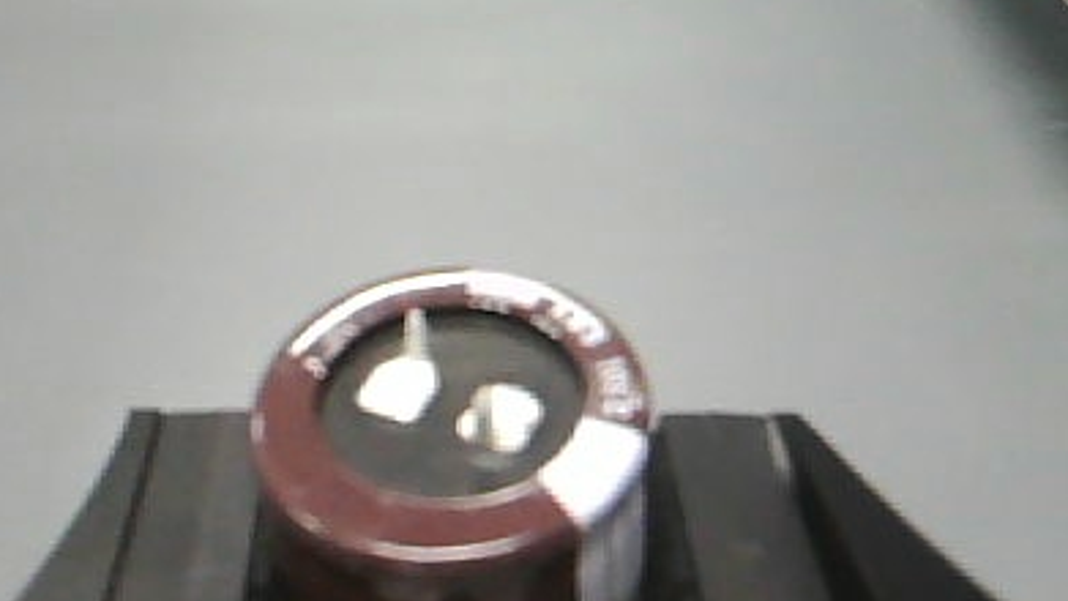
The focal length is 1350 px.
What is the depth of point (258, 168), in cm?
176.9
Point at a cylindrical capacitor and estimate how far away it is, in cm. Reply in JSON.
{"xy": [449, 432], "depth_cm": 10.8}
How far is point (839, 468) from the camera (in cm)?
12.1
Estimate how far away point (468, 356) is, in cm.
11.4
